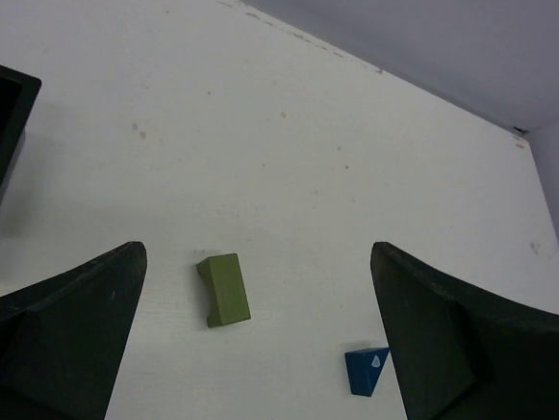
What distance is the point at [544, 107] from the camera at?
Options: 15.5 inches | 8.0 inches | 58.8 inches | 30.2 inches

30.2 inches

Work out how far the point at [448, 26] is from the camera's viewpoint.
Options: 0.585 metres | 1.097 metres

0.585 metres

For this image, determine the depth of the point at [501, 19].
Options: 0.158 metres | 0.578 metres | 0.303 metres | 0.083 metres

0.578 metres

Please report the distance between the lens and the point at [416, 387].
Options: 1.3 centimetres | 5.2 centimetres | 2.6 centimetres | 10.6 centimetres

10.6 centimetres

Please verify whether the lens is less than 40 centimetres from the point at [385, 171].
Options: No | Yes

No

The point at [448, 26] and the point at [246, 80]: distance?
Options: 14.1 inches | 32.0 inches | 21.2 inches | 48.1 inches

14.1 inches

